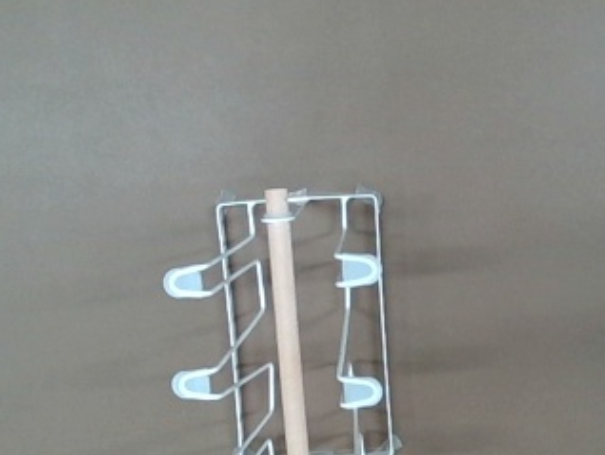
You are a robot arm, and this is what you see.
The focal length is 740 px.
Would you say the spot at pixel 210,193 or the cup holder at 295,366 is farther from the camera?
spot at pixel 210,193

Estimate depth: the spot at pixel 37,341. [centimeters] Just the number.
63.9

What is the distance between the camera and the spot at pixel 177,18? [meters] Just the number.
0.605

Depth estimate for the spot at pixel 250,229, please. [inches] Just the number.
24.2

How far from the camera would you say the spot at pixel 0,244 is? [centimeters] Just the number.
63.3

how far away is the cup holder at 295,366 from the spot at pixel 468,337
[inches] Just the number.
8.7

